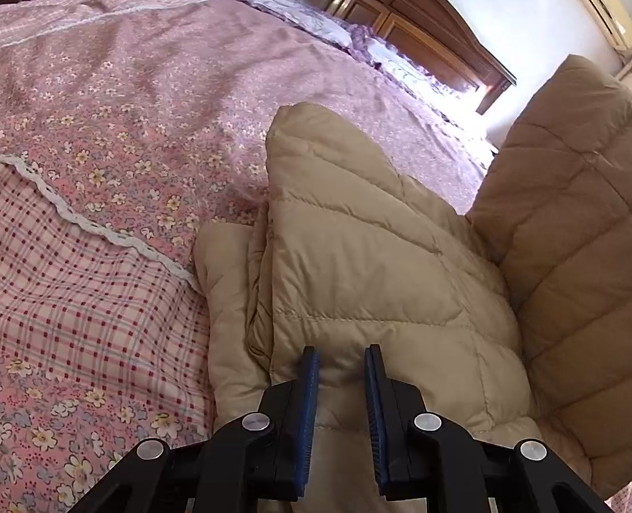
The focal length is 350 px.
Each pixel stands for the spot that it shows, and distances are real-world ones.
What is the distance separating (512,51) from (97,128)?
2.445 metres

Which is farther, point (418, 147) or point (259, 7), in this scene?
point (259, 7)

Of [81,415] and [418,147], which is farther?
[418,147]

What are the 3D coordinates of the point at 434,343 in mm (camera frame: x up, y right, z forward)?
(-34, 46, 126)

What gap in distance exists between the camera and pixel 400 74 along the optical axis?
4.739ft

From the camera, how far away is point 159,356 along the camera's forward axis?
0.129m

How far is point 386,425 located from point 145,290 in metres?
0.122

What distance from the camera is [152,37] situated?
0.411 m

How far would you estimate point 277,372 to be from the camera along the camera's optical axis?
111mm

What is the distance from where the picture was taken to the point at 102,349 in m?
0.115

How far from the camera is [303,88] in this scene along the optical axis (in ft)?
1.777

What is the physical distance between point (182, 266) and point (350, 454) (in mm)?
121

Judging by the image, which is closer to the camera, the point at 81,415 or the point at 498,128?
the point at 81,415

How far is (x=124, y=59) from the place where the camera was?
0.305 meters

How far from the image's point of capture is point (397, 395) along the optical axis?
86 millimetres

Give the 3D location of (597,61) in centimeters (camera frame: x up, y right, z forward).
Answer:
(150.6, 203.8, 160.8)

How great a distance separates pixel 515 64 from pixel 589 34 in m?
0.731
